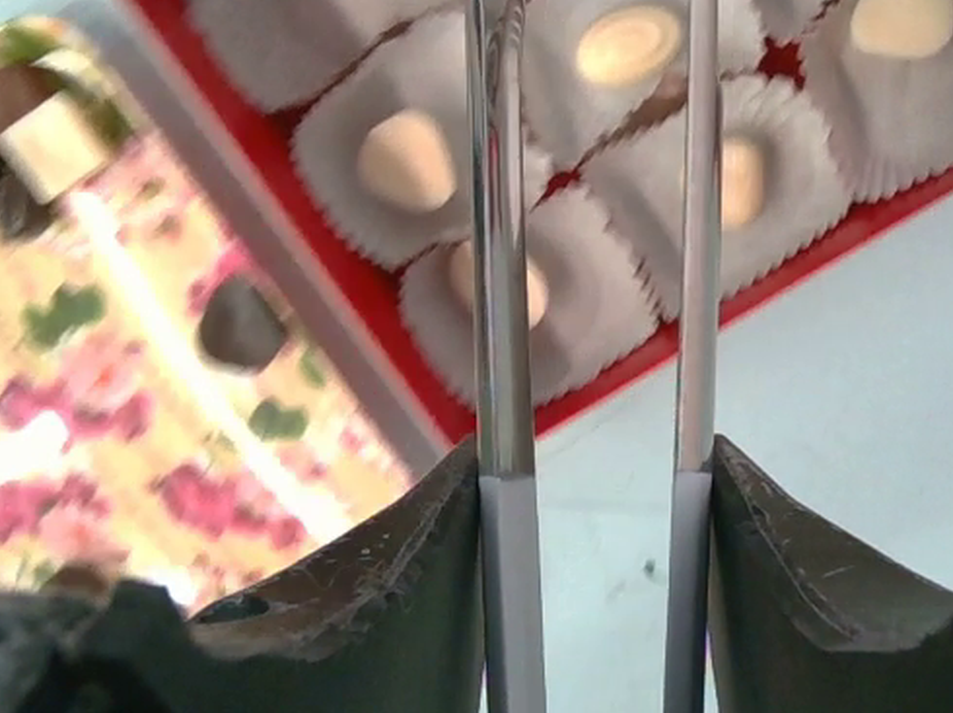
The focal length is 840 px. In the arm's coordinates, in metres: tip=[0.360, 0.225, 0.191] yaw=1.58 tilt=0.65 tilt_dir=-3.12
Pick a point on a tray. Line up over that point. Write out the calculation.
Tray: pixel (26, 440)
Where the gripper would land: (604, 296)
Gap right in the picture ≈ -0.239 m
Gap up in the picture ≈ -0.060 m
Picture right, in the arm's axes = (cos(yaw), sin(yaw)) = (cos(1.58), sin(1.58)) = (-0.009, 1.000)
Picture up, in the arm's axes = (-sin(yaw), cos(yaw)) = (-1.000, -0.009)
Move = gap right × picture right + gap up × picture up = -0.239 × (-0.009, 1.000) + (-0.060) × (-1.000, -0.009) = (0.062, -0.238) m
Goal = tip + move = (0.360, 0.225) + (0.062, -0.238) = (0.422, -0.013) m
Distance to move = √(0.062² + (-0.238)²) = 0.246 m
Lined up already (within 0.02 m)? 0.246 ≥ 0.02, so no
